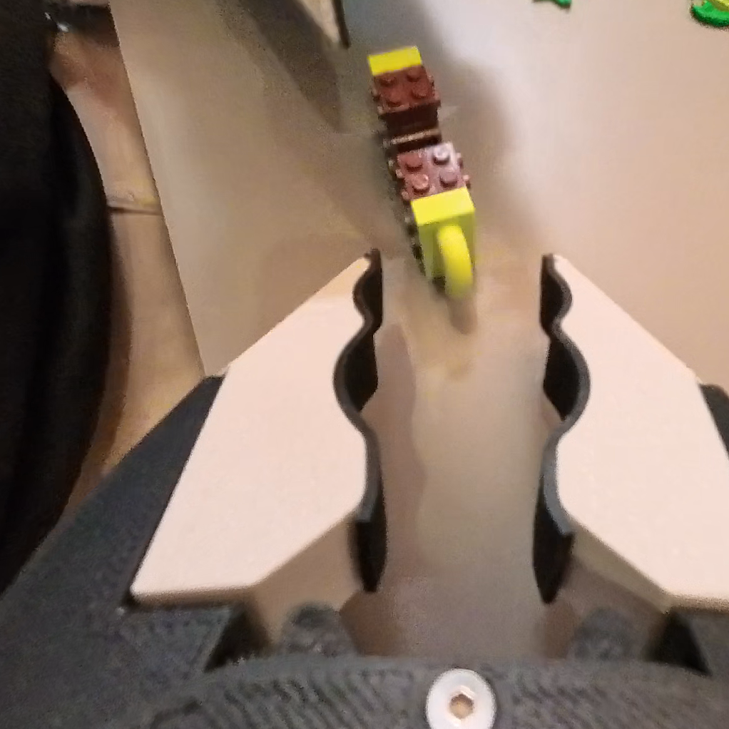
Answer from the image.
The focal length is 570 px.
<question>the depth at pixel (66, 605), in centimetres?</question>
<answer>about 7.1 centimetres</answer>
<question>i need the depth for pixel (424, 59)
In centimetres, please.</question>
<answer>about 20.9 centimetres</answer>
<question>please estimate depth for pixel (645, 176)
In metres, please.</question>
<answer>about 0.176 metres</answer>
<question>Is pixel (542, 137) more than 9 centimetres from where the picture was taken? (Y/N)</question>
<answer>Y</answer>
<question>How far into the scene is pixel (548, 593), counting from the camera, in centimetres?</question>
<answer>about 13.0 centimetres</answer>
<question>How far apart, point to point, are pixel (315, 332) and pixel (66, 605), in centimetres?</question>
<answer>about 5.2 centimetres</answer>
